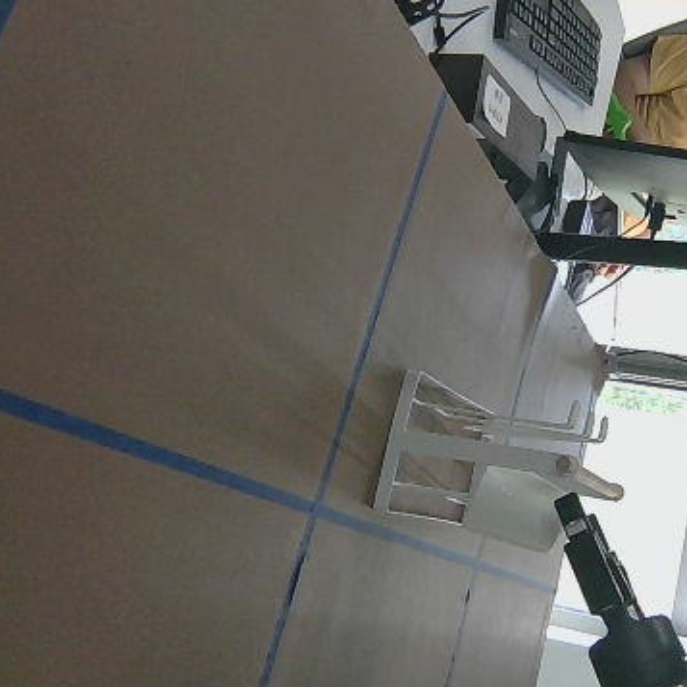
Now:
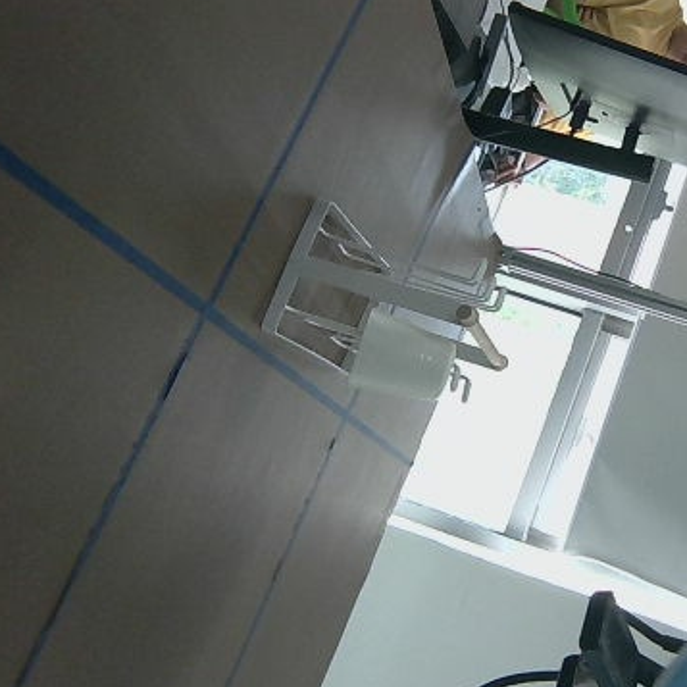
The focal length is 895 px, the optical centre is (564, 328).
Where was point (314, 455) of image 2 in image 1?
[451, 612]
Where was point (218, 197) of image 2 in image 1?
[308, 401]
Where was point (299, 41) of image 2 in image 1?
[361, 235]
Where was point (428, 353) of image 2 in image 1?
[540, 505]
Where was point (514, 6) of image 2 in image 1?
[570, 135]
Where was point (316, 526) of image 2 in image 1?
[467, 680]
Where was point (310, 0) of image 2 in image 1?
[365, 195]
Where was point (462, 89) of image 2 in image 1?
[537, 216]
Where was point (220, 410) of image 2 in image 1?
[346, 599]
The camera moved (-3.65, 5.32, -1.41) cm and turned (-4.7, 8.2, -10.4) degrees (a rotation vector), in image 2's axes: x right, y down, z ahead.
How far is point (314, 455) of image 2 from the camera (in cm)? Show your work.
Same point in image 1: (451, 612)
Lens distortion: small
With the camera's turn undone = (451, 612) rotated by (4.7, -8.2, 10.4) degrees = (278, 504)
Disparity in y = 504 − 455 = 49 px
Pixels from centre = 504 − 328 = 176 px
Depth = (focal length × move down − pixels from centre × move ahead) / disparity = (895 × 5.32 − 176 × (-1.41)) / 49 = (4761.4 − (-248.16)) / 49 = 5009.56 / 49 = 102.2 cm
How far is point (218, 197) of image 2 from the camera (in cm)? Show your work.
Same point in image 1: (308, 401)
Lens distortion: small
With the camera's turn undone = (308, 401) rotated by (4.7, -8.2, 10.4) degrees = (161, 268)
Disparity in y = 268 − 197 = 71 px
Pixels from centre = 268 − 328 = -60 px
Depth = (focal length × move down − pixels from centre × move ahead) / disparity = (895 × 5.32 − (-60) × (-1.41)) / 71 = (4761.4 − 84.6) / 71 = 4676.8 / 71 = 65.9 cm
